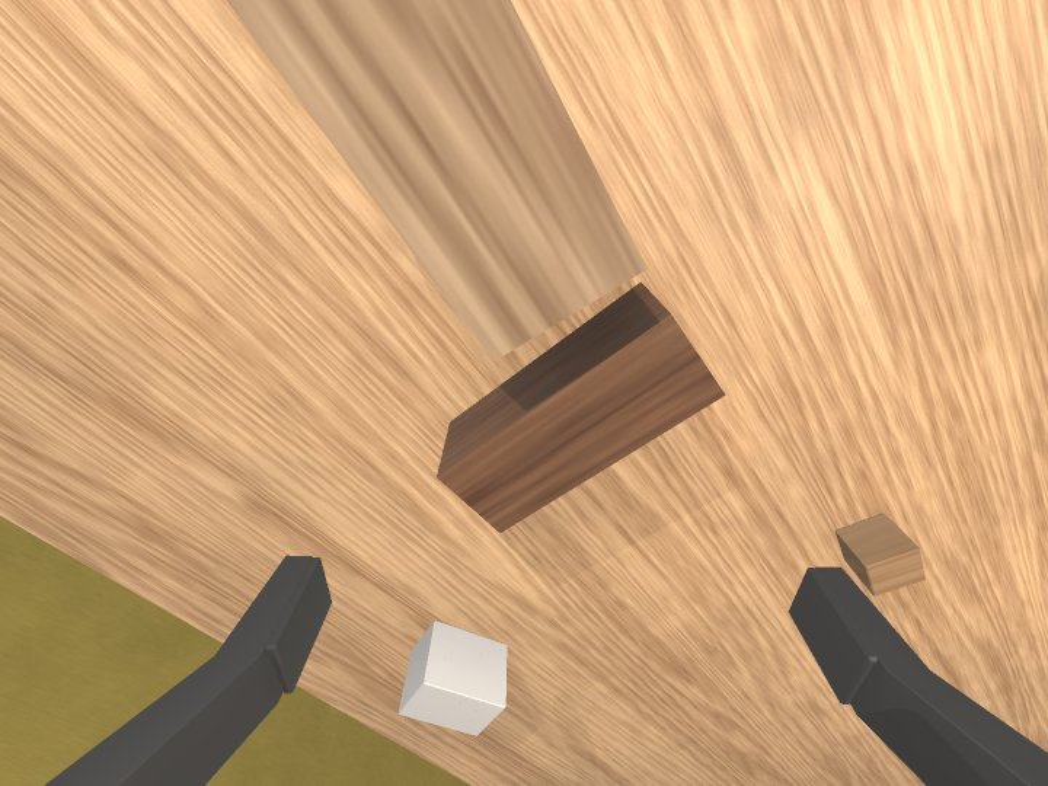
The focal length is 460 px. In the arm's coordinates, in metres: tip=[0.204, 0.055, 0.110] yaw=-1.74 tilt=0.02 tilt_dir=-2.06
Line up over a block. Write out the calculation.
Block: pixel (575, 411)
Going straight down, the gripper lands at: (545, 429)
Offset right in the image ≈ 0.010 m
Offset up in the image ≈ 0.007 m
Image right, in the arm's axes = (cos(yaw), sin(yaw)) = (cos(-1.74), sin(-1.74)) = (-0.168, -0.986)
Image up, in the arm's axes = (-sin(yaw), cos(yaw)) = (0.986, -0.168)
Move = offset right * image right + offset up * image up = 0.010 * (-0.168, -0.986) + 0.007 * (0.986, -0.168) = (0.005, -0.011) m
New position = tip + move = (0.204, 0.055) + (0.005, -0.011) = (0.209, 0.044) m
Distance to move = sqrt(0.005^2 + (-0.011)^2) = 0.012 m
Lined up to begin with (within 0.02 m)? 0.012 < 0.02, so yes
